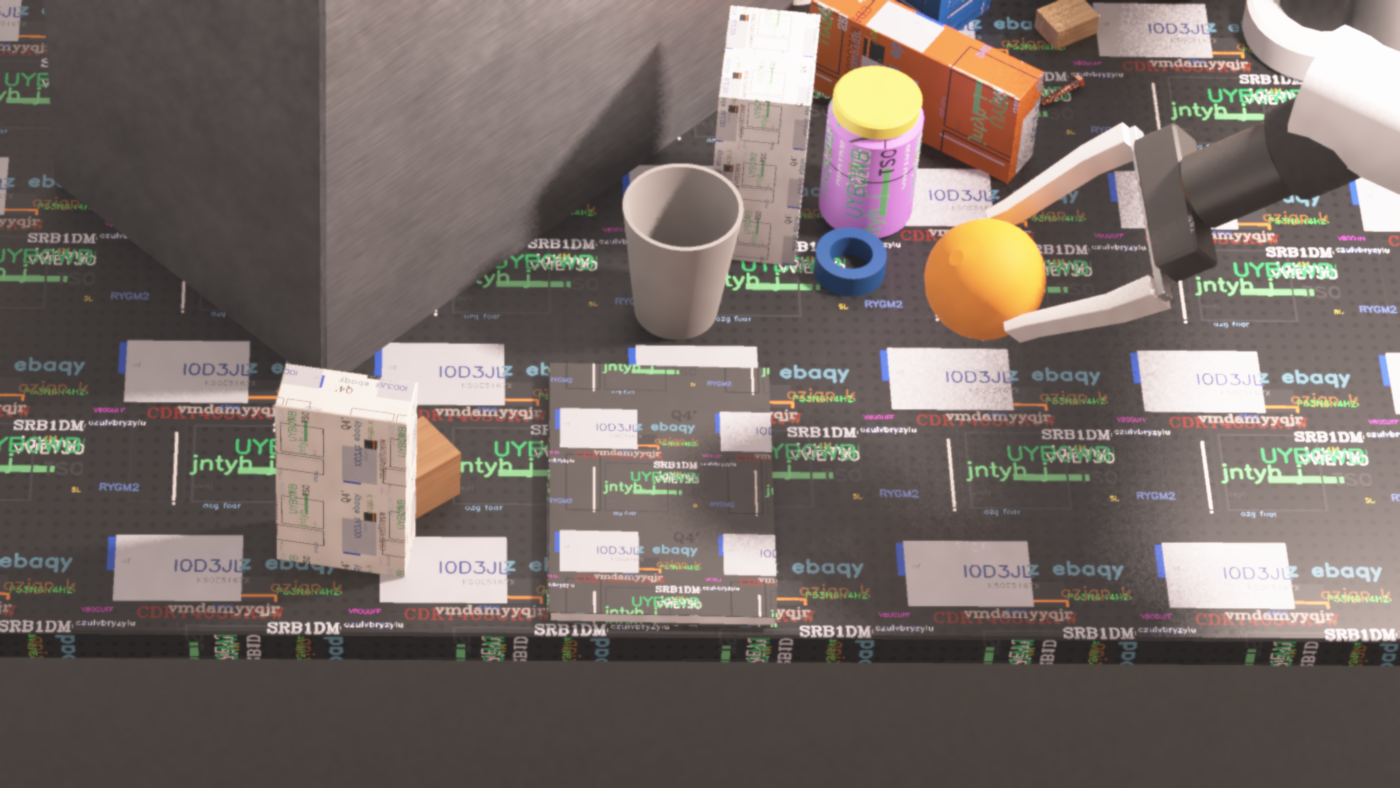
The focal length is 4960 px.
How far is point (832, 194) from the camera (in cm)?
364.3
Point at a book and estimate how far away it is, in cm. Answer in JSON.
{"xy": [660, 496], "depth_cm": 347.2}
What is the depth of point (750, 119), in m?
3.535
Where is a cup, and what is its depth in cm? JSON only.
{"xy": [680, 246], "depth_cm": 360.4}
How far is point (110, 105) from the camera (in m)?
3.537
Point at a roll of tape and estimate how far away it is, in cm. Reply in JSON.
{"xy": [855, 247], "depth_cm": 364.7}
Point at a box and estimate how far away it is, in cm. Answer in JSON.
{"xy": [766, 125], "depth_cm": 353.8}
